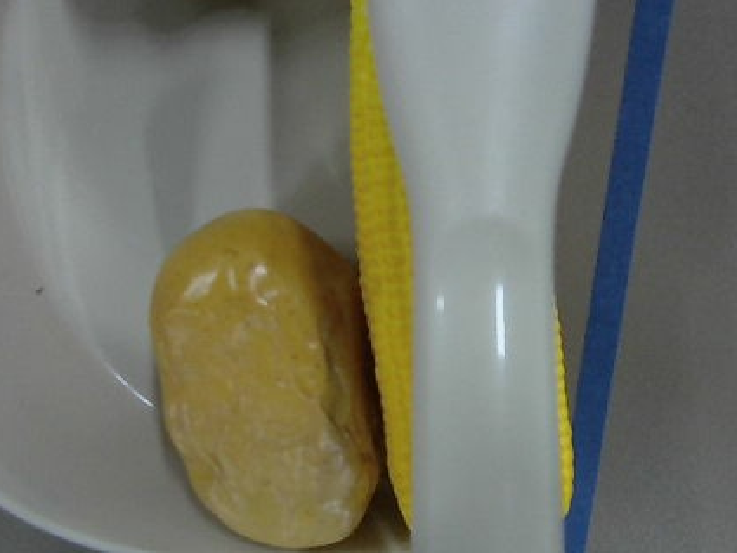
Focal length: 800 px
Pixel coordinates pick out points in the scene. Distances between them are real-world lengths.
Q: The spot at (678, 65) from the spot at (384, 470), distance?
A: around 0.142 meters
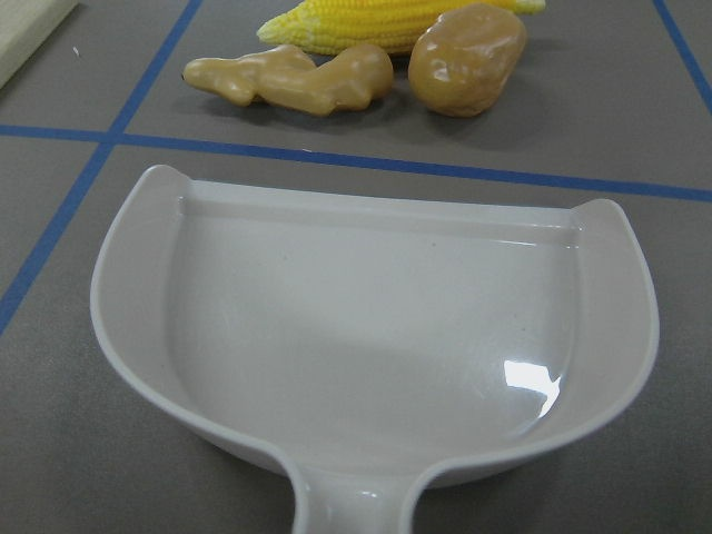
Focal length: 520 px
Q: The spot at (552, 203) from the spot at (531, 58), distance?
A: around 0.152 meters
